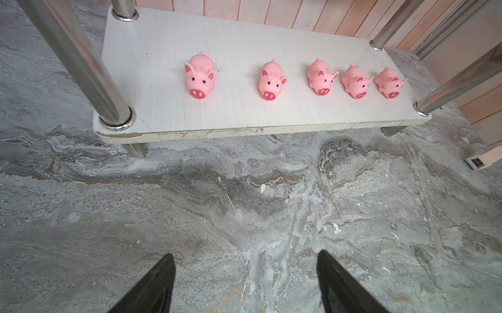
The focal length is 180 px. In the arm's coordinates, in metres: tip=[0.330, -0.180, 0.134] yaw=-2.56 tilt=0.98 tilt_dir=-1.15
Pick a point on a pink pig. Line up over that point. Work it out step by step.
Pink pig: at (201, 73)
Going straight down, the gripper lands at: (221, 260)
Gap right in the picture ≈ -0.042 m
Gap up in the picture ≈ 0.163 m
Picture right, in the arm's axes = (cos(yaw), sin(yaw)) = (cos(-2.56), sin(-2.56)) = (-0.836, -0.549)
Picture up, in the arm's axes = (-sin(yaw), cos(yaw)) = (0.549, -0.836)
Move = gap right × picture right + gap up × picture up = -0.042 × (-0.836, -0.549) + 0.163 × (0.549, -0.836) = (0.125, -0.113) m
Goal = tip + move = (0.330, -0.180) + (0.125, -0.113) = (0.455, -0.293) m
Length of the move = √(0.125² + (-0.113)²) = 0.169 m
Lined up before moving (within 0.02 m)? 0.169 ≥ 0.02, so no
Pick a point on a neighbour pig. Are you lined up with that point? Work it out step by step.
Neighbour pig: at (389, 84)
Going straight down, the gripper lands at: (221, 260)
Gap right in the picture ≈ 0.243 m
Gap up in the picture ≈ 0.233 m
Picture right, in the arm's axes = (cos(yaw), sin(yaw)) = (cos(-2.56), sin(-2.56)) = (-0.836, -0.549)
Picture up, in the arm's axes = (-sin(yaw), cos(yaw)) = (0.549, -0.836)
Move = gap right × picture right + gap up × picture up = 0.243 × (-0.836, -0.549) + 0.233 × (0.549, -0.836) = (-0.075, -0.328) m
Goal = tip + move = (0.330, -0.180) + (-0.075, -0.328) = (0.255, -0.508) m
Length of the move = √((-0.075)² + (-0.328)²) = 0.336 m
Lined up (within 0.02 m)? 0.336 ≥ 0.02, so no
